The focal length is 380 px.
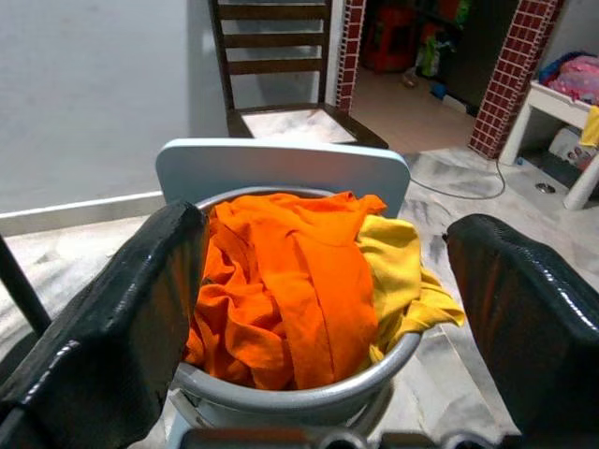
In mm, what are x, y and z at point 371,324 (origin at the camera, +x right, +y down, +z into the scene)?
(65, 93, 343)

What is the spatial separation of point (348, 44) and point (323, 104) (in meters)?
0.226

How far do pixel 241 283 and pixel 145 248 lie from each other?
31.8 centimetres

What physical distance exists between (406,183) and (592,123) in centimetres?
124.9

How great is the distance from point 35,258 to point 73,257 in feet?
0.351

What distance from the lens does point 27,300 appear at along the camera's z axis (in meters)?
0.756

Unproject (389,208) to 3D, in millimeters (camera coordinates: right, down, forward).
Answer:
(134, -20, 561)

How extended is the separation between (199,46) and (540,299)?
48.08 inches

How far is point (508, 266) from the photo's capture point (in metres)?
0.074

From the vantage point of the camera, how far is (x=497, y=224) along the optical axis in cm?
9.1

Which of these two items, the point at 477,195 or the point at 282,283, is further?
the point at 477,195

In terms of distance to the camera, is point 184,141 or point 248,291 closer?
point 248,291

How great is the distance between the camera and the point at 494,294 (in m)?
0.080

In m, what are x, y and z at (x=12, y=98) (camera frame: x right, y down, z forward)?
(-0.786, -0.338, 1.027)

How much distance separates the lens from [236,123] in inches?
42.17

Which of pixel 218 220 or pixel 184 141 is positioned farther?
pixel 184 141

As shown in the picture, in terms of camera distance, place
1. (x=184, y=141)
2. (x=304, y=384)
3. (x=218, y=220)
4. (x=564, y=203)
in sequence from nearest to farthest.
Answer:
1. (x=304, y=384)
2. (x=218, y=220)
3. (x=184, y=141)
4. (x=564, y=203)

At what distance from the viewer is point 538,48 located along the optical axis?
1484mm

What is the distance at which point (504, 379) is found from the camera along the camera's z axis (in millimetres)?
78

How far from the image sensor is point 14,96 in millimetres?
1026

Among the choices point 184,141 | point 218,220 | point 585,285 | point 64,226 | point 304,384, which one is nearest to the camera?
point 585,285

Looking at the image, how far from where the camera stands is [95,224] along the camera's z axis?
1292 millimetres

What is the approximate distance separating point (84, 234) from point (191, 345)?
3.735ft
